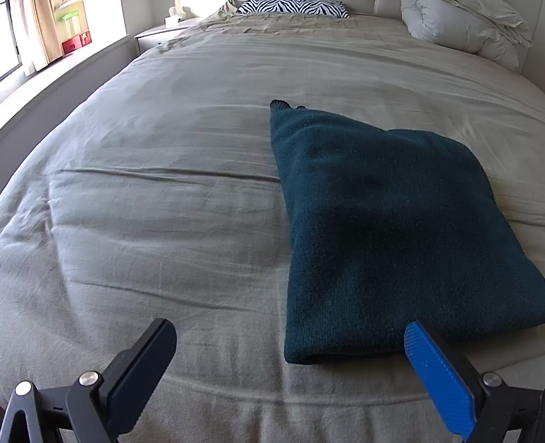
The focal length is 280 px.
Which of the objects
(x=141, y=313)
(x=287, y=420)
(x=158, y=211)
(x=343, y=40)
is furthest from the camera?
(x=343, y=40)

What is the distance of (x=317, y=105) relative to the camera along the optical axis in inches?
15.42

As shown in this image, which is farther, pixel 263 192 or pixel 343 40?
pixel 343 40

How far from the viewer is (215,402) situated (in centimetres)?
14.4

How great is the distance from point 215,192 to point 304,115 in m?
0.136

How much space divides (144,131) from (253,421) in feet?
1.172

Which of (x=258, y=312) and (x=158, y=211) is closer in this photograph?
(x=258, y=312)

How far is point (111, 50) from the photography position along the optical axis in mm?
1332

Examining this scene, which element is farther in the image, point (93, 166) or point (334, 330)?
point (93, 166)

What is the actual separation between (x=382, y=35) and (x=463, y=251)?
105.8cm

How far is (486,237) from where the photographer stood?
19.3cm

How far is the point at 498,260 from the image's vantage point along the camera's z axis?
0.584ft

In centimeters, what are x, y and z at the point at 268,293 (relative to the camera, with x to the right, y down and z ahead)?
(-0.3, 5.2, 19.5)

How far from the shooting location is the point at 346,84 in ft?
1.491

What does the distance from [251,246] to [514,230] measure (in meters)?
0.310

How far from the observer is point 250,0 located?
1.201 m

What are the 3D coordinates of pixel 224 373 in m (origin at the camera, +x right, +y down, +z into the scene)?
(-0.032, 0.097, 0.157)

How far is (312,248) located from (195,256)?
0.312ft

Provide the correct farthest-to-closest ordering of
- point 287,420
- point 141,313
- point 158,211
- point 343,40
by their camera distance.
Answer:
point 343,40
point 158,211
point 141,313
point 287,420

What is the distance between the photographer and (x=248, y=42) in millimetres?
668

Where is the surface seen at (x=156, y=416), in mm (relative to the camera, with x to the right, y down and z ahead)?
(-77, 123, 134)

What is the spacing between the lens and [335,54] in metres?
0.601

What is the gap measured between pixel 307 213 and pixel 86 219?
0.722ft
